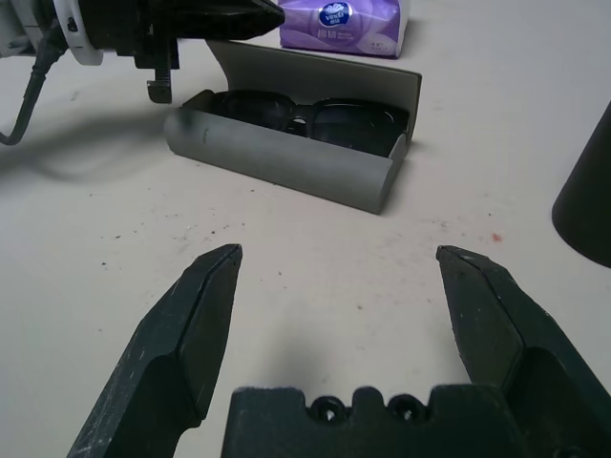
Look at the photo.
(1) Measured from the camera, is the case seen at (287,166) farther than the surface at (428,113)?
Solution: No
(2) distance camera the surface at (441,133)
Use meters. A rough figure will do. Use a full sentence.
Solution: Seen from the camera, the surface at (441,133) lies at a depth of 0.27 meters.
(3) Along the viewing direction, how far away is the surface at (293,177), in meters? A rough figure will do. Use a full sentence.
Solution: In this image, the depth of the surface at (293,177) is roughly 0.22 meters.
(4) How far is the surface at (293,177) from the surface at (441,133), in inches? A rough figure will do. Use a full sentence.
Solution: As the crow flies, the surface at (293,177) to the surface at (441,133) is 5 inches.
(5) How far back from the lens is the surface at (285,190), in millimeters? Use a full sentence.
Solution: Relative to the camera, the surface at (285,190) sits at a depth of 229 millimeters.
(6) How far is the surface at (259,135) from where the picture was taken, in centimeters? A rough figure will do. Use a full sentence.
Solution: The surface at (259,135) lies at roughly 22 centimeters from the camera.
